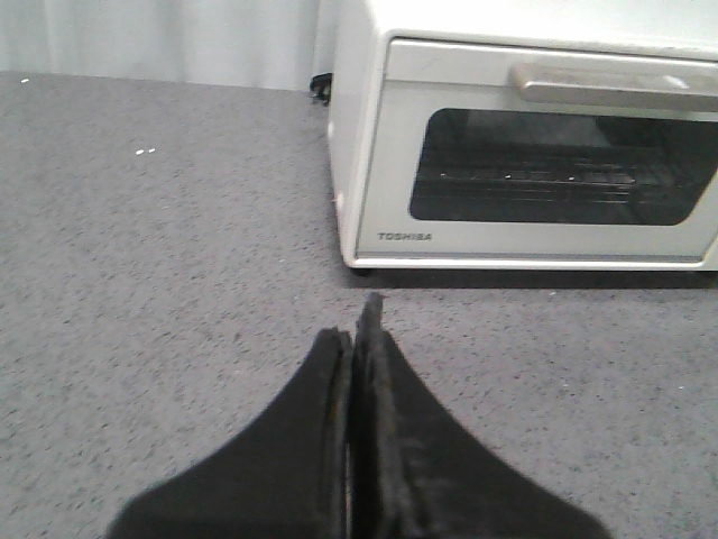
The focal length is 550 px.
Give the depth of point (646,79) relative to the camera. Answer in meters.
Roughly 0.331m.
Give the depth of point (148,261) relative to the camera. Answer in meters.
Roughly 0.438m.
Give the depth of point (659,211) relative to the camera. Answer in meters.
Roughly 0.420m.
Give the depth of point (233,320) relative to the camera. Answer in meters.
Roughly 0.397m.
Give the depth of point (340,186) relative to the camera. Answer in meters.
Roughly 0.443m.
Give the depth of point (266,39) relative to the camera. Answer in meters.
Roughly 0.685m.
